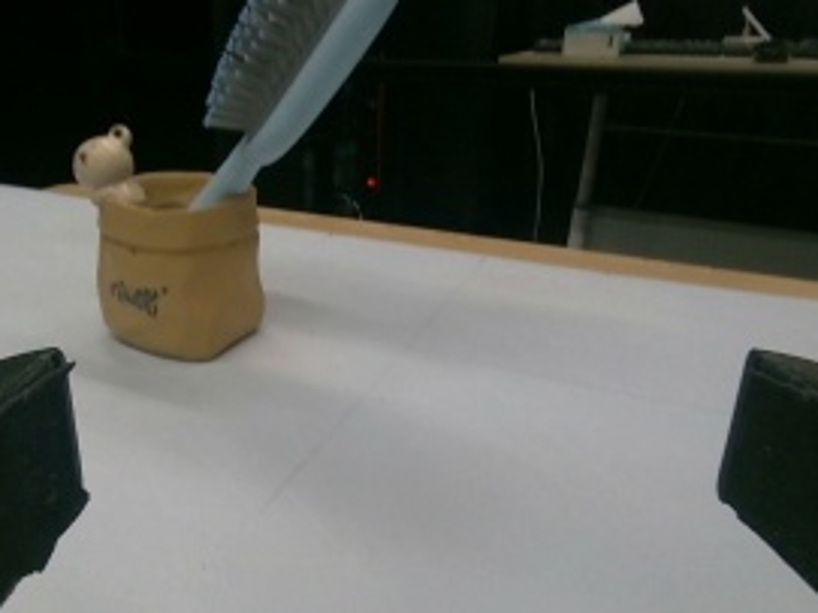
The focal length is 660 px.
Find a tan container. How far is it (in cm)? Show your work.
Position in the image: (182, 291)
Edge pixels: (101, 265), (258, 265)
Size in the image = 258 - 101 = 157 px
Real size: about 7.6 cm
Distance from the camera = focal length * real size / size in the image = 660 * 7.6 / 157 = 31.9 cm
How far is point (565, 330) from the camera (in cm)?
35.1
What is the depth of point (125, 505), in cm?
23.3
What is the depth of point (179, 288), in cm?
30.6
